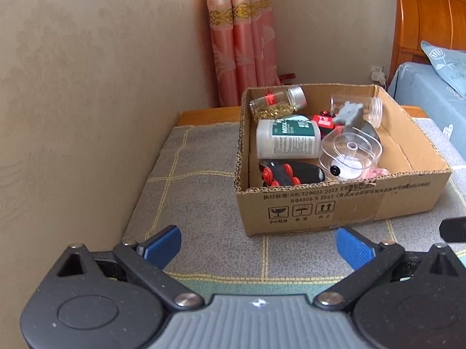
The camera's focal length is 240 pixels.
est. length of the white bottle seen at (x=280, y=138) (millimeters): 83
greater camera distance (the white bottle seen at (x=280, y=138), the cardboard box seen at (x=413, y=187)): white bottle
